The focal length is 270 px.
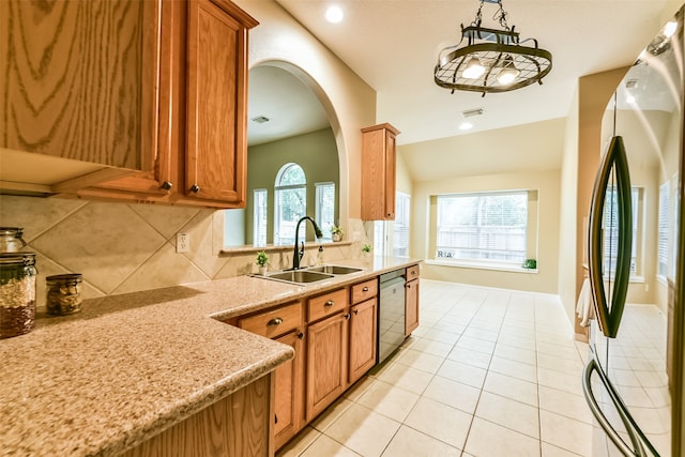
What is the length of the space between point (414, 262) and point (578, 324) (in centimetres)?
215

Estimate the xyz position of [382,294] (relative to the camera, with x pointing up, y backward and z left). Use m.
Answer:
(-0.59, -2.37, -0.35)

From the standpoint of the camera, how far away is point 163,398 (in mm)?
569

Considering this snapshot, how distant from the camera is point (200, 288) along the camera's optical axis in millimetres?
1553

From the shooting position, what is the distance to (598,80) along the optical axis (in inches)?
124

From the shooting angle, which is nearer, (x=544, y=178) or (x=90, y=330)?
(x=90, y=330)

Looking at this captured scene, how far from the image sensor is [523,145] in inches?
200

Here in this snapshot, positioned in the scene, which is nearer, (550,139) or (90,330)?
(90,330)

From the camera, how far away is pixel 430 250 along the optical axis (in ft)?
21.9

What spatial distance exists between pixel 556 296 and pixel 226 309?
6.15 metres

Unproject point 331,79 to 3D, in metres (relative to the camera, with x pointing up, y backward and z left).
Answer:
(1.61, -2.90, 0.12)

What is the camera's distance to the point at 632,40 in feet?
8.44

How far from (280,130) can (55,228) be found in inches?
177

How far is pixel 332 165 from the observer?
16.5ft

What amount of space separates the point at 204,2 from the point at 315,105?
9.46 ft

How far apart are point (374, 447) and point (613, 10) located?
3793 millimetres

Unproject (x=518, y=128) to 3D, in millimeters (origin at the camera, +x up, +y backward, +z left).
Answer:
(1796, -4848, -3176)

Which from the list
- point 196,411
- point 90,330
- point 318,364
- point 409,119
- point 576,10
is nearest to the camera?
point 196,411

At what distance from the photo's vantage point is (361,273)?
2145 mm

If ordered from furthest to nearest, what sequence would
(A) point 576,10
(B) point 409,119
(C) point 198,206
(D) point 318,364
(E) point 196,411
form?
(B) point 409,119
(A) point 576,10
(D) point 318,364
(C) point 198,206
(E) point 196,411

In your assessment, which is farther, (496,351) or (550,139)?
(550,139)

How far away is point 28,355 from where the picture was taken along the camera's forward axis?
728 mm

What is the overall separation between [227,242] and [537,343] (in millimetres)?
6129
